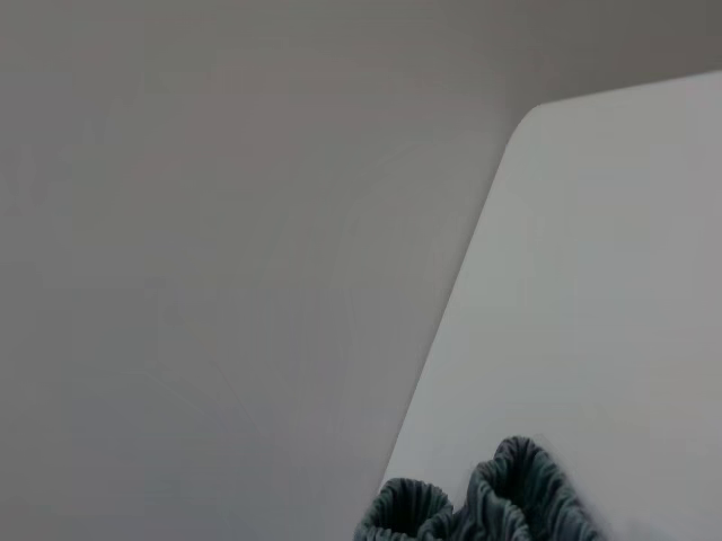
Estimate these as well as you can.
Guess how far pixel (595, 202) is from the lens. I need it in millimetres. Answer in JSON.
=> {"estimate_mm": 328}
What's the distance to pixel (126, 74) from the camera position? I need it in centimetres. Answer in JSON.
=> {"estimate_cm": 36.0}
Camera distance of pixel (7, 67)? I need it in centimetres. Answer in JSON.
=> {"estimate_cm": 34.0}
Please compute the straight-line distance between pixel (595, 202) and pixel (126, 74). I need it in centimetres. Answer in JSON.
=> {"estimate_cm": 24.7}
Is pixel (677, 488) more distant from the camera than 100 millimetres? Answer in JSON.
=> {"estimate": true}
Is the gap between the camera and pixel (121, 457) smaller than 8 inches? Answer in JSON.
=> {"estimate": false}
